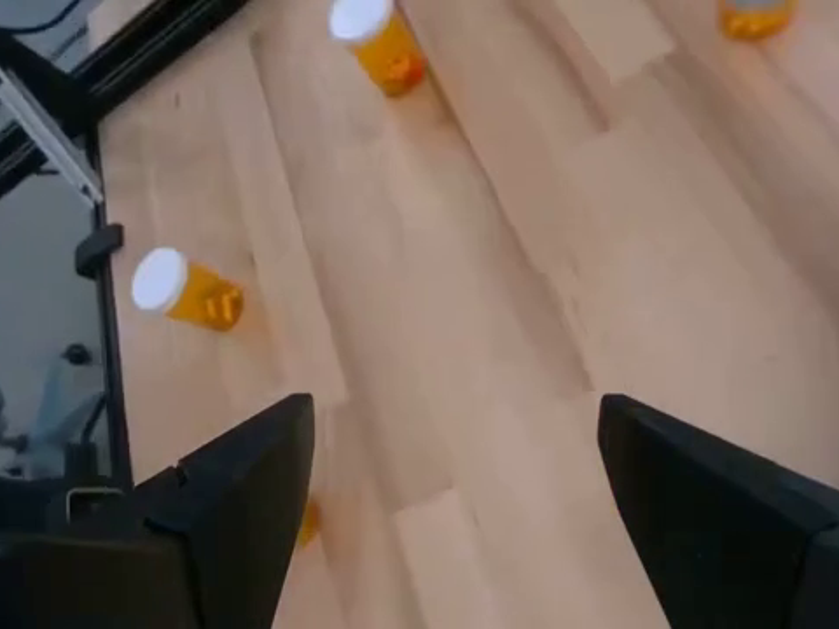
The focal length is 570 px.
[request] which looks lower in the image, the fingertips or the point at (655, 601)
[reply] The point at (655, 601) is lower in the image.
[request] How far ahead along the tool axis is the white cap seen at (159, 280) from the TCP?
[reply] 26.5 centimeters.
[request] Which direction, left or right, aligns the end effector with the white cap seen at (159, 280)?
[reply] Left, judging by the image.
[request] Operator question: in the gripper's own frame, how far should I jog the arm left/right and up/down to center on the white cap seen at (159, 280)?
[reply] Go 17.7 centimeters left and 5.3 centimeters down.
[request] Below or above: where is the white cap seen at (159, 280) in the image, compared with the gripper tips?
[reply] The white cap seen at (159, 280) appears above the gripper tips in the image.
